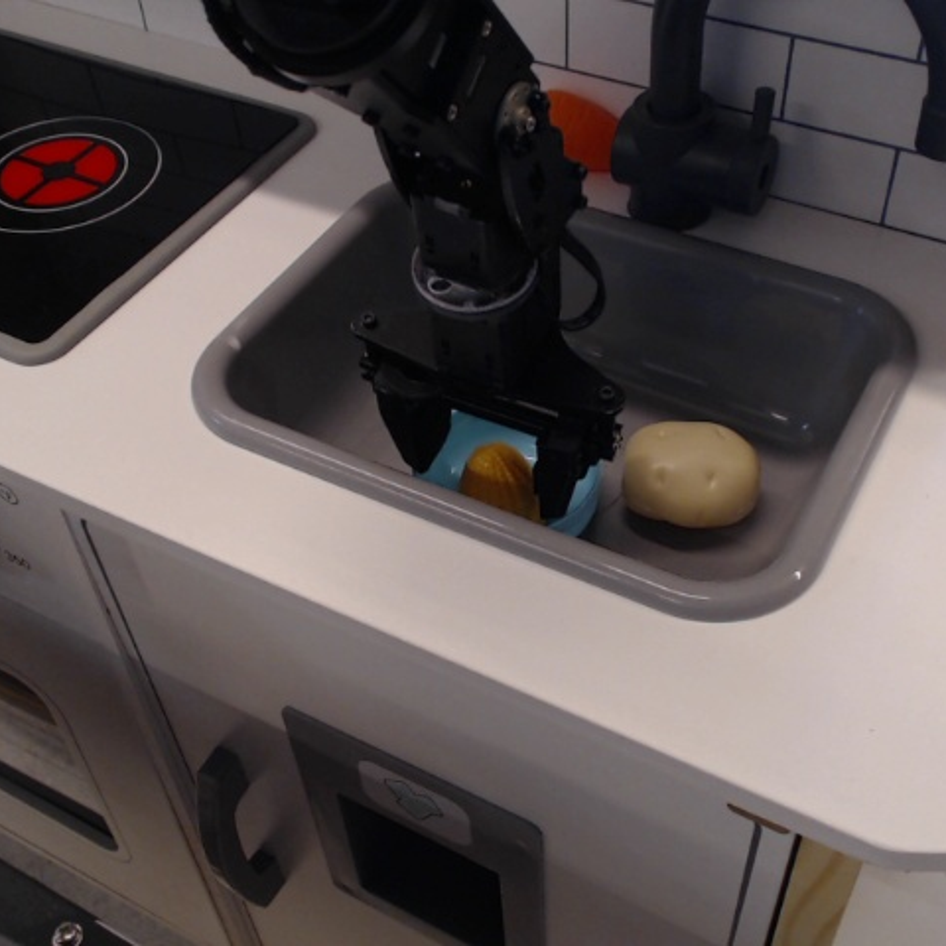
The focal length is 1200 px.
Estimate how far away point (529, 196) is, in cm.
34.7
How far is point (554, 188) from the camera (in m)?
0.361
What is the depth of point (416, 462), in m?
0.467
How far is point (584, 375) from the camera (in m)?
0.414
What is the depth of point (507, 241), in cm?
36.5
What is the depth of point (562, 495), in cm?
43.9
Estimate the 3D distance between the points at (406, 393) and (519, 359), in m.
0.050
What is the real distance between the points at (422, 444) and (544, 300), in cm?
8.3
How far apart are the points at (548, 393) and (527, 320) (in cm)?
2.6
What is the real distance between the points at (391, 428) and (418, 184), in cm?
12.0
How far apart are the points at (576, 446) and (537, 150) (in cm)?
11.2
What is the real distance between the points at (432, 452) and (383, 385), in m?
0.049
